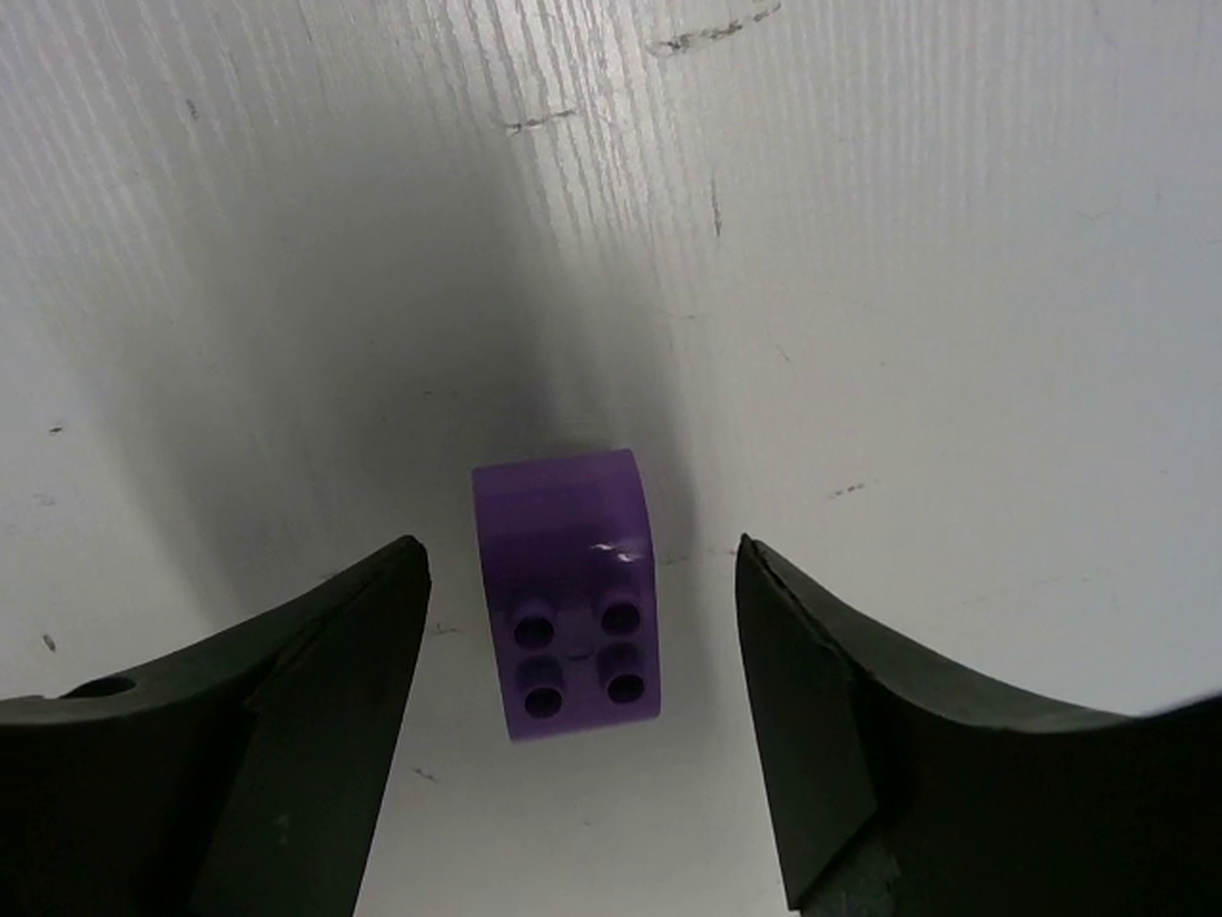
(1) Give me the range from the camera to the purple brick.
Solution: 13.6 cm
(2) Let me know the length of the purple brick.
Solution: 5.5 cm
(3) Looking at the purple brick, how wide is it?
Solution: 3.1 cm
